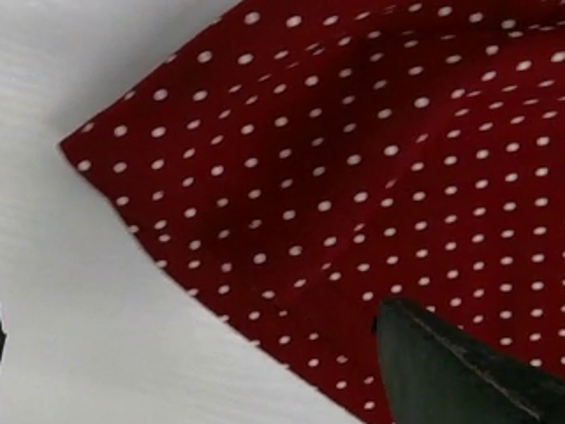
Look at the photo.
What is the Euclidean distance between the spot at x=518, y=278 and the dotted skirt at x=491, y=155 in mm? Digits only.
55
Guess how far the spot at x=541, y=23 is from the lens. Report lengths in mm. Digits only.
258
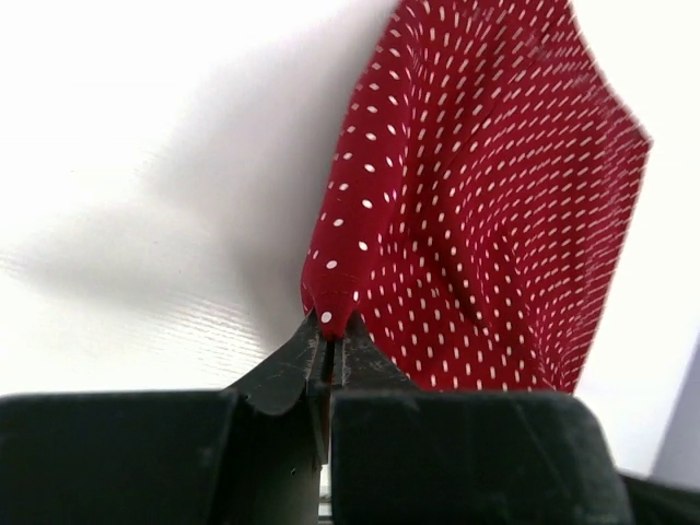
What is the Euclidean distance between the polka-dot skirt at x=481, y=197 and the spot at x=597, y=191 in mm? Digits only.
149
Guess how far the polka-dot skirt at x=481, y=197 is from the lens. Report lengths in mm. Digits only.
323
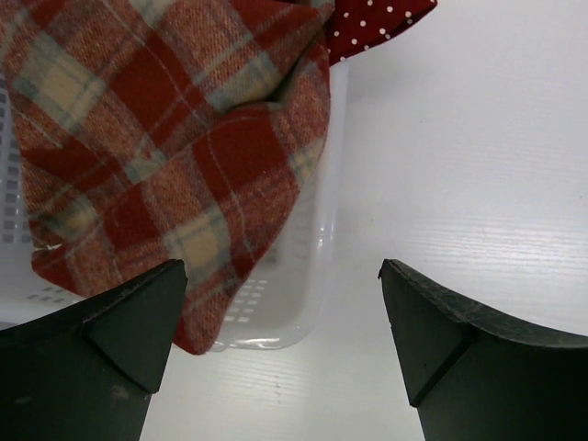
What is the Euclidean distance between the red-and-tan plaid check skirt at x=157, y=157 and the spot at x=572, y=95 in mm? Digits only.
353
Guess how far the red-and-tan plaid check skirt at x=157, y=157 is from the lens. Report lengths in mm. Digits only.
237
